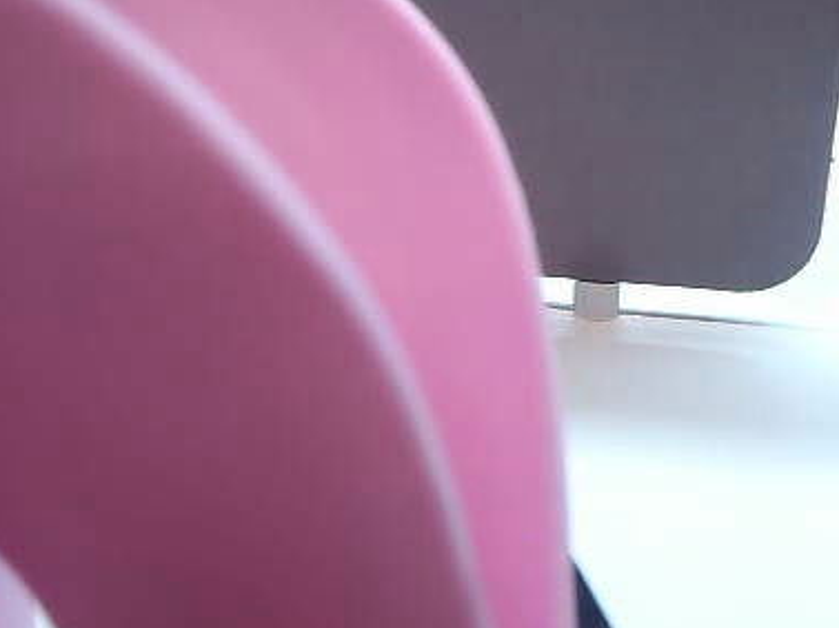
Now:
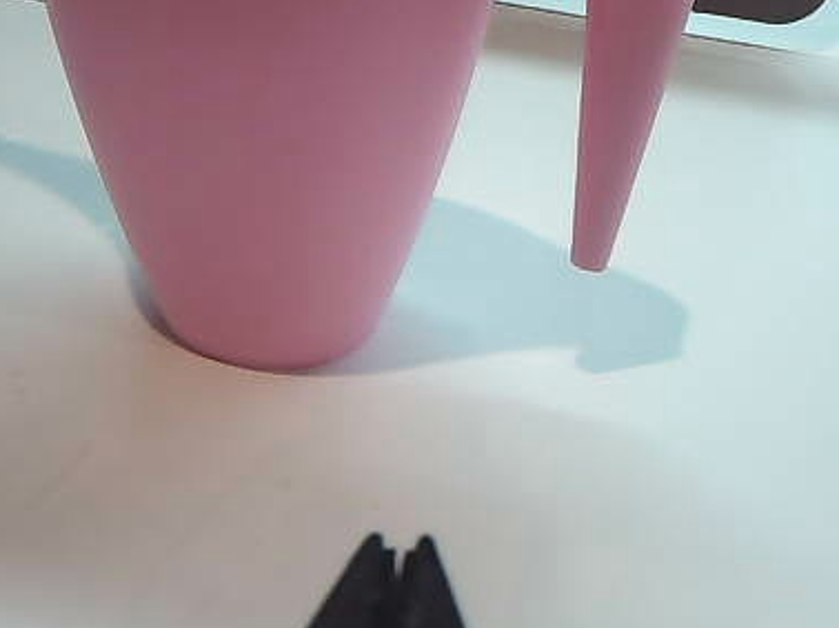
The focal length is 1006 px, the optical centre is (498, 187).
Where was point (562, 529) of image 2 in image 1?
out of view
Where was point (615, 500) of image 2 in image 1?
out of view
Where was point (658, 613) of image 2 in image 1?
out of view
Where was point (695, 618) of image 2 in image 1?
out of view
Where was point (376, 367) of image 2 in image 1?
out of view
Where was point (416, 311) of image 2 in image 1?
out of view
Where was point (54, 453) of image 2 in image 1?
out of view
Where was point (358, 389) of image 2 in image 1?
out of view
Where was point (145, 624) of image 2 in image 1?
out of view
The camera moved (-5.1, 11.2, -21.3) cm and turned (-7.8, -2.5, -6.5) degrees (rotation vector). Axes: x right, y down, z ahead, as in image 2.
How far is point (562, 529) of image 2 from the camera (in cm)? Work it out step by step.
Same point in image 1: out of view, so can't triangulate
Depth ≈ 31.0 cm
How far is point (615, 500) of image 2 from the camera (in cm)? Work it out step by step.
Same point in image 1: out of view, so can't triangulate
Depth ≈ 32.2 cm
